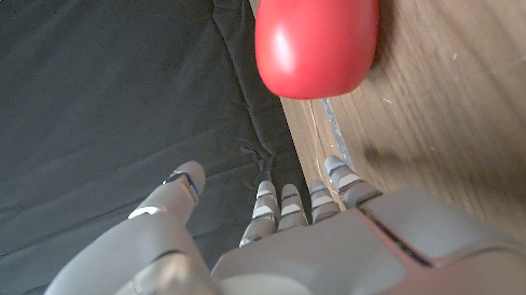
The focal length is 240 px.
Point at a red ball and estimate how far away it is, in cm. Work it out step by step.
Location: (317, 30)
Endpoints: (255, 34), (376, 34)
Size in pixels = 376 − 255 = 121 px
Physical size ≈ 6.7 cm
Distance = focal length × physical size / size in pixels = 240 × 6.7 / 121 = 13.3 cm
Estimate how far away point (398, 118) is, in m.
0.152
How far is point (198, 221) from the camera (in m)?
0.502
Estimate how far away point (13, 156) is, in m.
0.596
